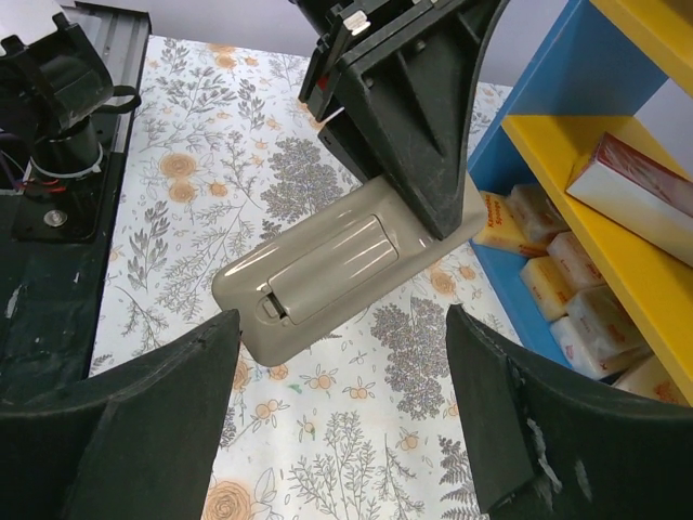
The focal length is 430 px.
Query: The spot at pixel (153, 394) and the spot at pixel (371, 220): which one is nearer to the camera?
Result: The spot at pixel (153, 394).
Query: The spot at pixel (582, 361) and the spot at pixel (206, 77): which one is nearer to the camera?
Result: The spot at pixel (582, 361).
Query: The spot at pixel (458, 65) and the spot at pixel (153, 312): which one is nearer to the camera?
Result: The spot at pixel (458, 65).
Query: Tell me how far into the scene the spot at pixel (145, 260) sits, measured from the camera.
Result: Around 41.3cm.
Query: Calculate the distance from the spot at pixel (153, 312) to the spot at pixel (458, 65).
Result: Around 32.9cm.
